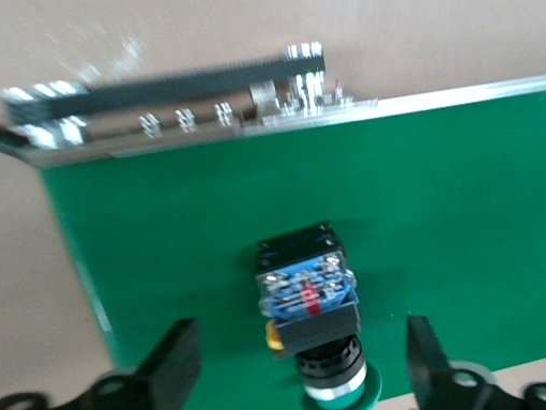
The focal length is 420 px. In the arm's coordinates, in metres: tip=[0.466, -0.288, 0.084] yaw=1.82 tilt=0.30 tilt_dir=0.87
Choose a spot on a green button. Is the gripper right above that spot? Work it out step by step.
Green button: at (311, 305)
Where the gripper would land: (303, 328)
Error right in the image: about 0.004 m
Error up in the image: about 0.008 m
Image right, in the arm's axes = (cos(yaw), sin(yaw)) = (cos(1.82), sin(1.82)) = (-0.247, 0.969)
Image up, in the arm's axes = (-sin(yaw), cos(yaw)) = (-0.969, -0.247)
Move = error right * image right + error up * image up = 0.004 * (-0.247, 0.969) + 0.008 * (-0.969, -0.247) = (-0.009, 0.002) m
Goal = tip + move = (0.466, -0.288) + (-0.009, 0.002) = (0.457, -0.286) m
Length of the move = sqrt((-0.009)^2 + 0.002^2) = 0.009 m
Lined up (within 0.02 m)? 0.009 < 0.02, so yes
